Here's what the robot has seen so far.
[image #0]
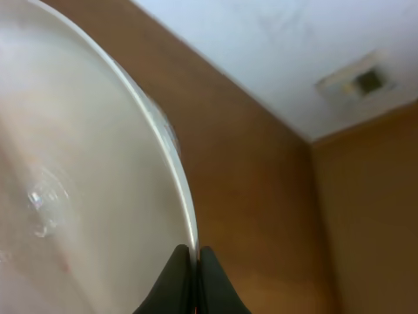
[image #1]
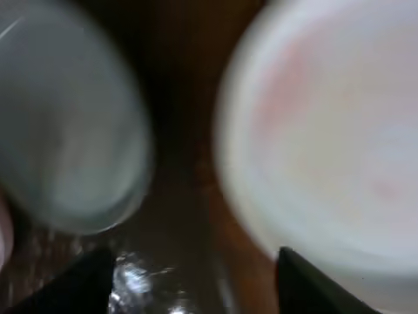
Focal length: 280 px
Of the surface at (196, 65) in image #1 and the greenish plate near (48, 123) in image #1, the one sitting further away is the greenish plate near (48, 123) in image #1.
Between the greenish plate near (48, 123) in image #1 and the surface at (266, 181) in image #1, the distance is 207 mm.
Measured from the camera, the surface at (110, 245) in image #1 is 257 mm away.
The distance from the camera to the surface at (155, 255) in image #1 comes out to 239 mm.
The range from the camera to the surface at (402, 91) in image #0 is 720 mm.
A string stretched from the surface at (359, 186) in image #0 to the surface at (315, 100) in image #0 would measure 256 mm.
